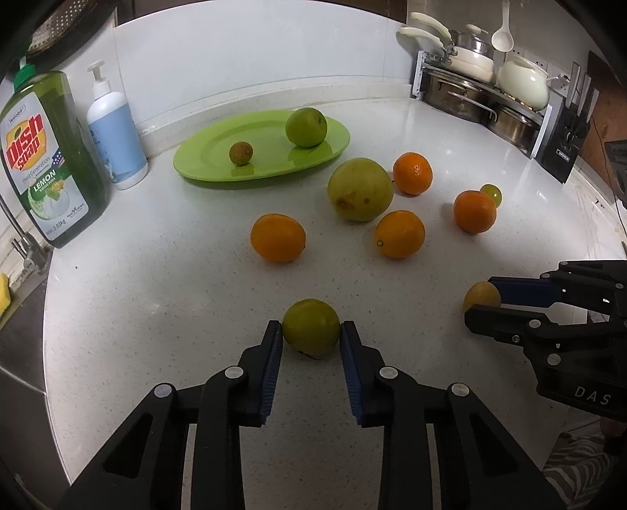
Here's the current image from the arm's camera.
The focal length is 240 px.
range offset pixel x=379, y=463 behind pixel x=213, y=413 (centimetres) = 3.0
pixel x=481, y=302 distance from lens (centimetres) = 12.0
sensor-to-pixel x=462, y=89 distance (centimetres) = 40.4
pixel x=297, y=357 z distance from camera (centimetres) = 12.5
sensor-to-pixel x=281, y=237 distance (centimetres) = 14.7
pixel x=204, y=381 distance to camera (centimetres) = 11.4
